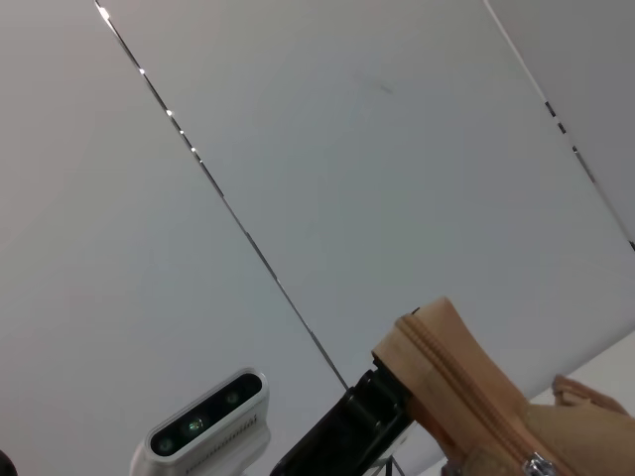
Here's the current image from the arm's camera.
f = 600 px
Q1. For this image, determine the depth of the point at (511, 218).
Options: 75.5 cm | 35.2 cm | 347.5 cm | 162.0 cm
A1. 75.5 cm

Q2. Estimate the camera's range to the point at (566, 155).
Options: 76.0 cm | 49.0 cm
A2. 76.0 cm

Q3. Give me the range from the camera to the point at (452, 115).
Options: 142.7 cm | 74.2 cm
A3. 74.2 cm

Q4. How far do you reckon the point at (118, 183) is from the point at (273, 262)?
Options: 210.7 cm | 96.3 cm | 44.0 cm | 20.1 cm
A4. 20.1 cm

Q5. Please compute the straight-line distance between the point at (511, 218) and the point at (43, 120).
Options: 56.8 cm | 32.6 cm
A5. 56.8 cm

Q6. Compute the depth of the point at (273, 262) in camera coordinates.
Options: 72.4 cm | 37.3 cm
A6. 72.4 cm

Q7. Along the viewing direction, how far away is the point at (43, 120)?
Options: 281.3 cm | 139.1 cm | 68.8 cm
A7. 68.8 cm

